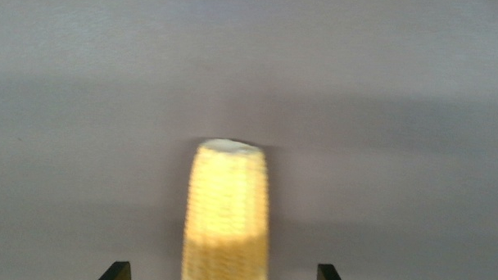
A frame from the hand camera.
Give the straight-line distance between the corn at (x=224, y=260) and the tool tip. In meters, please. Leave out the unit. 0.007
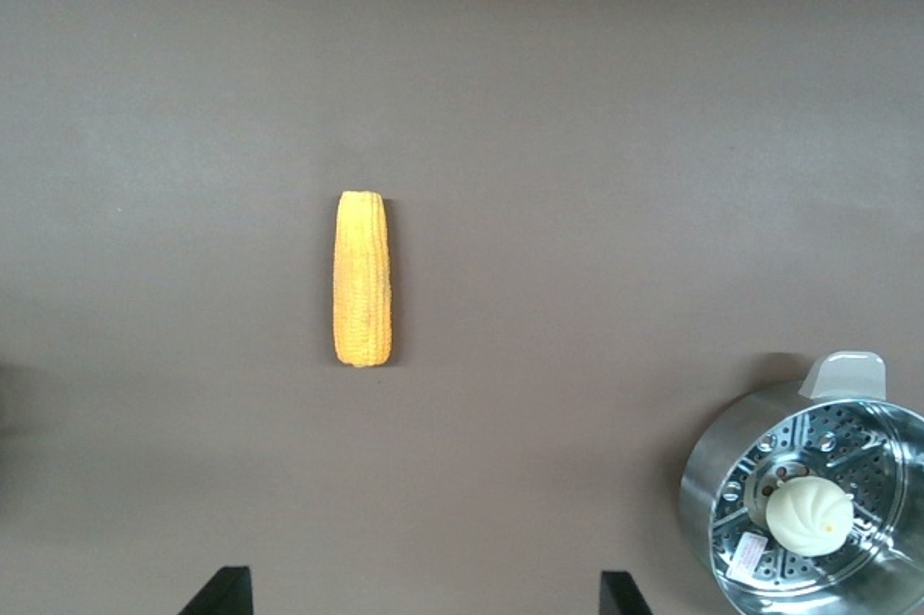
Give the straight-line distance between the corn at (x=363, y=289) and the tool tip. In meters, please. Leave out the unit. 0.379
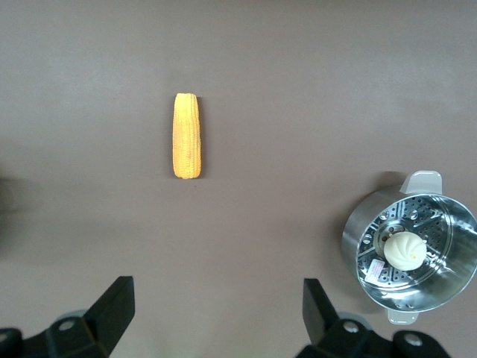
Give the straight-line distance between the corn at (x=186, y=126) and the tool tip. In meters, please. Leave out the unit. 0.385
